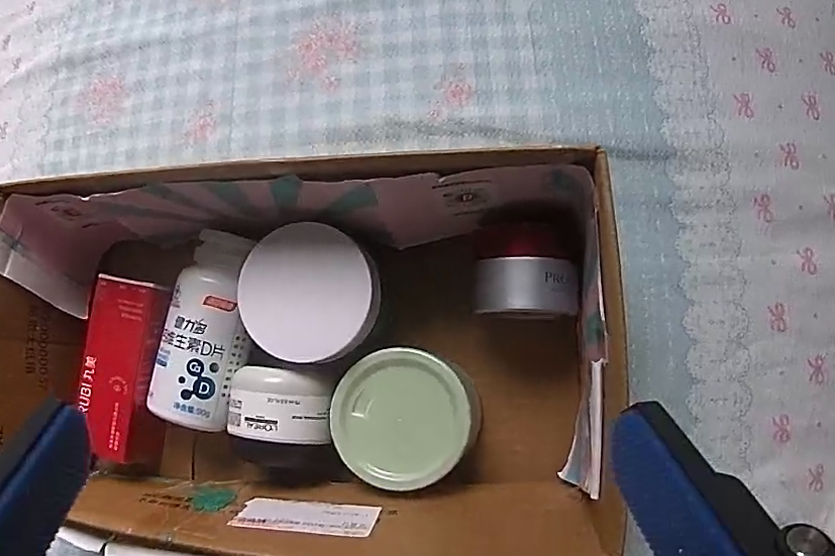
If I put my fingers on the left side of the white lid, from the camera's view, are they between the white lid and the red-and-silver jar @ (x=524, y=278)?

no

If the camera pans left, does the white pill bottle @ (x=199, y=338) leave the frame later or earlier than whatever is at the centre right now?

later

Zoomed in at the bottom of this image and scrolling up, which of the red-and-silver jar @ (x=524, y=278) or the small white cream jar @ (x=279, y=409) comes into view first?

the small white cream jar

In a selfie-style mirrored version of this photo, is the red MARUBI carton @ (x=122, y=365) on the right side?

yes

